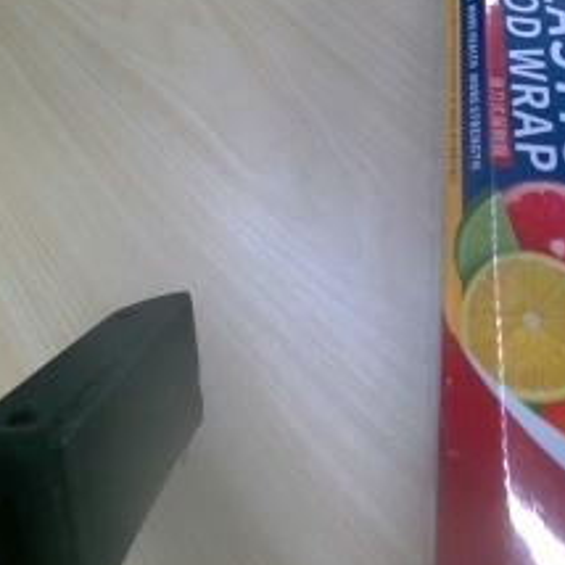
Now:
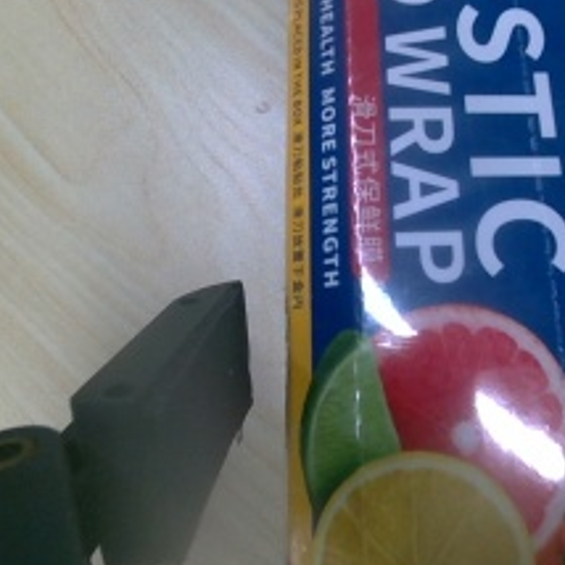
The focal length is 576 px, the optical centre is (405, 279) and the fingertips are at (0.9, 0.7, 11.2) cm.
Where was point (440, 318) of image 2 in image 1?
[542, 187]
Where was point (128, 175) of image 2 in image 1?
[292, 168]
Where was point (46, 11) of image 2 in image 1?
[244, 68]
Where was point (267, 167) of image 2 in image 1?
[394, 170]
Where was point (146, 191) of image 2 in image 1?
[305, 178]
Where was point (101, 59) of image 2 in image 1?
[280, 98]
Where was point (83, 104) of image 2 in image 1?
[264, 123]
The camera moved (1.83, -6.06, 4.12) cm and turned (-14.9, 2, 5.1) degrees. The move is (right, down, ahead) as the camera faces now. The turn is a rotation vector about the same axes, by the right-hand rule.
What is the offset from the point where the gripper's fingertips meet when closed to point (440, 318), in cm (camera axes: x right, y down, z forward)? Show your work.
In image 1: (542, 187)
Lens distortion: small
With the camera's turn undone = (542, 187) rotated by (14.9, -2, -5.1) degrees = (515, 12)
Disparity in y = 12 - 318 = -306 px
Pixels from centre = 12 - 279 = -267 px
Depth = (focal length · move down - pixels from centre · move ahead) / disparity = (576 · (-6.06) - (-267) · 4.12) / (-306) = (-3490.56 - (-1100.04)) / (-306) = -2390.52 / (-306) = 7.8 cm
Right of the camera = (x - centre x) · depth / focal length = (440 - 405) · 7.8 / 576 = 0.5 cm
Down from the camera = (y - centre y) · depth / focal length = (318 - 279) · 7.8 / 576 = 0.5 cm
From the fingertips = (right, down, depth) - fingertips = (0.5, 0.5, 7.8) - (0.9, 0.7, 11.2) = (-0.4, -0.2, -3.4) cm
Between the fingers? maybe
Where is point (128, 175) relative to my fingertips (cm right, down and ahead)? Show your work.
In image 1: (292, 168)
Lens distortion: small
With the camera's turn undone = (292, 168) rotated by (14.9, -2, -5.1) degrees = (242, 12)
Disparity in y = 12 - 175 = -163 px
Pixels from centre = 12 - 279 = -267 px
Depth = (focal length · move down - pixels from centre · move ahead) / disparity = (576 · (-6.06) - (-267) · 4.12) / (-163) = (-3490.56 - (-1100.04)) / (-163) = -2390.52 / (-163) = 14.7 cm
Right of the camera = (x - centre x) · depth / focal length = (128 - 405) · 14.7 / 576 = -7.1 cm
Down from the camera = (y - centre y) · depth / focal length = (175 - 279) · 14.7 / 576 = -2.7 cm
From the fingertips = (right, down, depth) - fingertips = (-7.1, -2.7, 14.7) - (0.9, 0.7, 11.2) = (-8.0, -3.4, 3.5) cm
Between the fingers? no
